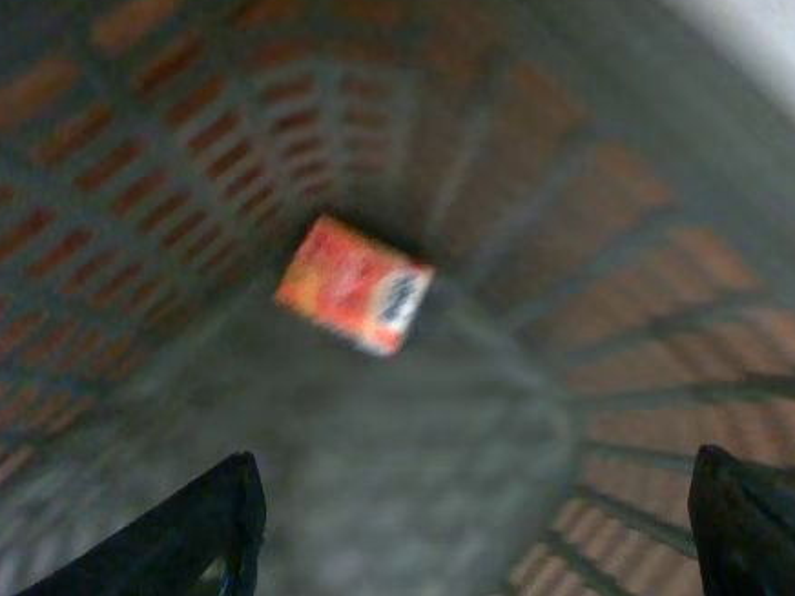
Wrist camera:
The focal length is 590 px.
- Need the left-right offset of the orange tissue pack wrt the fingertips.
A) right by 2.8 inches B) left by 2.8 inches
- B
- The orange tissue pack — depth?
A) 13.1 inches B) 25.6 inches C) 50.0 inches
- A
